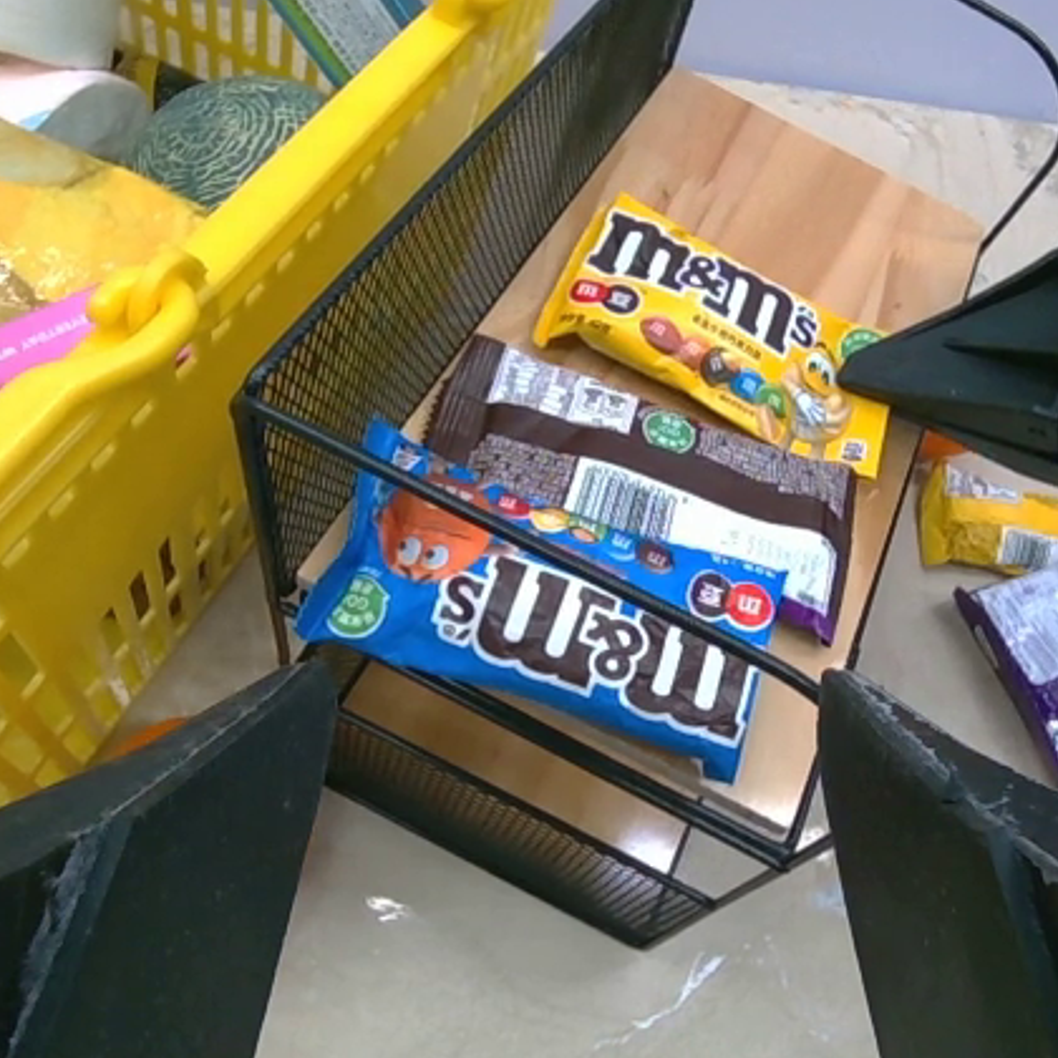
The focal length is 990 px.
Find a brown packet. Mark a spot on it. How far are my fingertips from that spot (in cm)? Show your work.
Where the fingertips would meet: at (571, 694), depth ≈ 14.8 cm
Brown packet: at (563, 437), depth ≈ 29.0 cm
Forward = object depth - fingertip depth = 29.0 - 14.8 = 14.2 cm
Right of the fingertips ≈ -1.0 cm
Down from the fingertips ≈ -5.2 cm
Straight-line distance = √(forward² + right² + down²) = √(14.2² + (-1.0)² + (-5.2)²) = 15.2 cm
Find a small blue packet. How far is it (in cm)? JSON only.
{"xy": [421, 593], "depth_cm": 24.7}
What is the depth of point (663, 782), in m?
0.269
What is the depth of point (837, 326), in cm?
35.4
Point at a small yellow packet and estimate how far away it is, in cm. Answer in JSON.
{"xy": [651, 295], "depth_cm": 31.7}
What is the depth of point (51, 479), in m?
0.193
